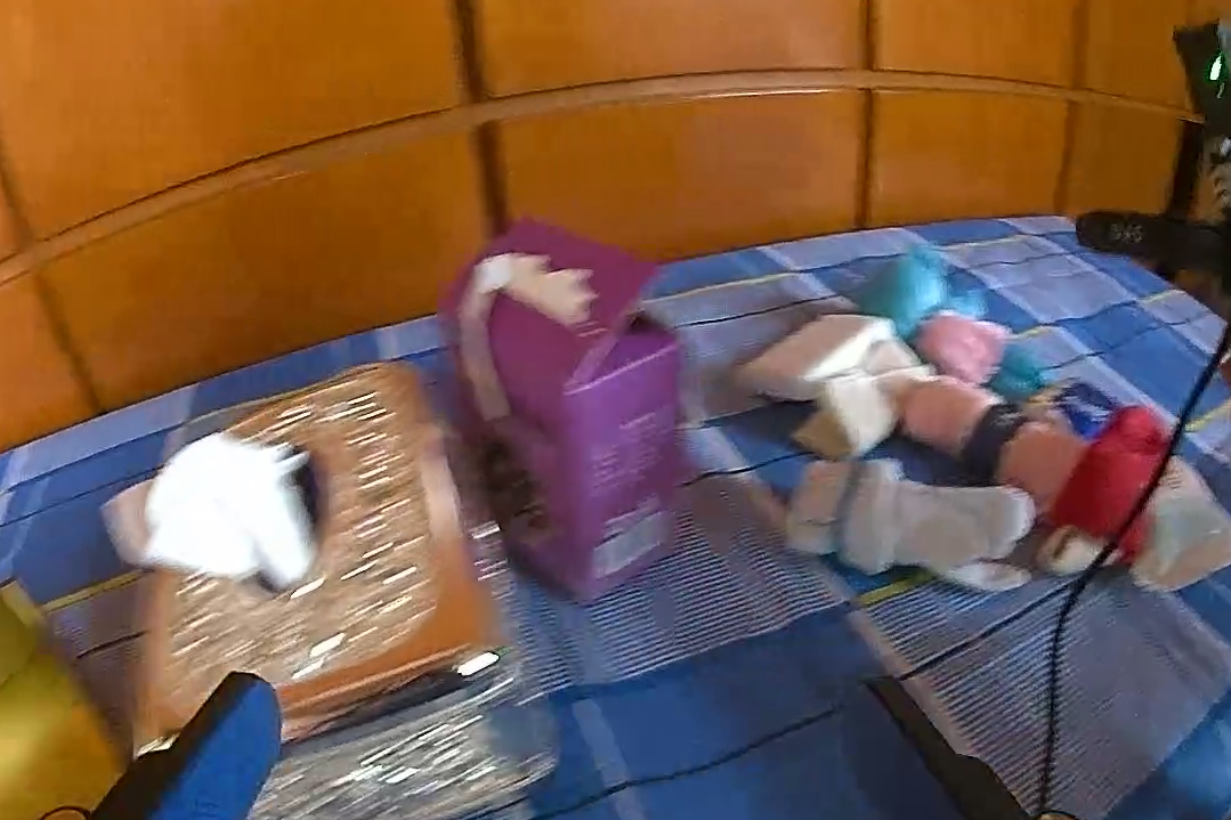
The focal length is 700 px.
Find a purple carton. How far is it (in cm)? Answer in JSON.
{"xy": [567, 375], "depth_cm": 24.7}
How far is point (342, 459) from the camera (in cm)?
24.5
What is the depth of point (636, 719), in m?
0.266
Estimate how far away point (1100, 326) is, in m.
0.477
